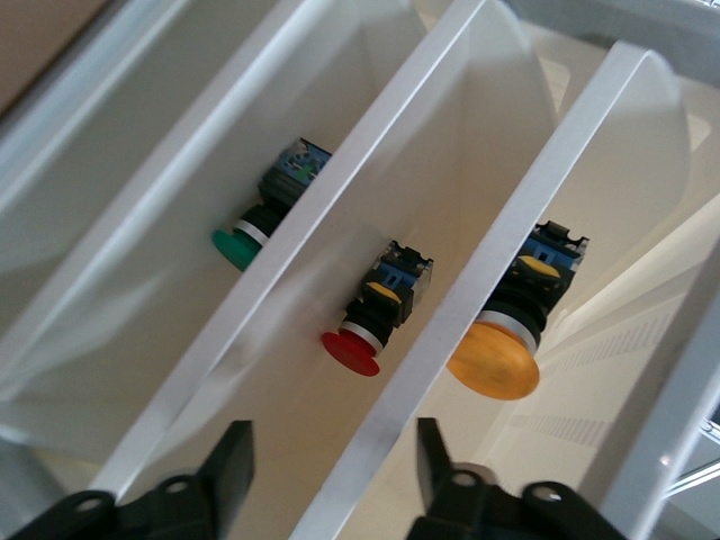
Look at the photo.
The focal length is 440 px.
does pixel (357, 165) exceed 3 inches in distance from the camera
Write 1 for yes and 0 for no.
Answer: 1
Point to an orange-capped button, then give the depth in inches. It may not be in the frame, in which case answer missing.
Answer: (495, 358), 6.1 inches
